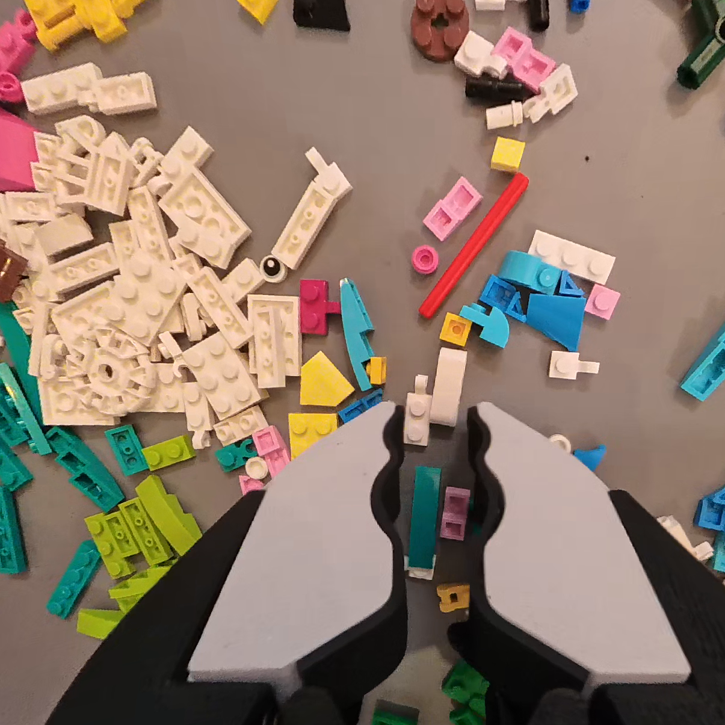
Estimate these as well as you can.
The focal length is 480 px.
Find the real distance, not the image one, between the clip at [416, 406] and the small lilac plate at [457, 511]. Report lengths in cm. 3.7
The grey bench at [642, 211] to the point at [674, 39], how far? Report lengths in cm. 4.3
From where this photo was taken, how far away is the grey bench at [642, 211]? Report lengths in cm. 13.5
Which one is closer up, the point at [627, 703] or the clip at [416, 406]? point at [627, 703]
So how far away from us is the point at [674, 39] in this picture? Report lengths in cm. 13.3
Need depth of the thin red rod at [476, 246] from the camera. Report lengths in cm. 14.3
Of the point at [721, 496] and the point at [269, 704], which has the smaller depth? point at [269, 704]
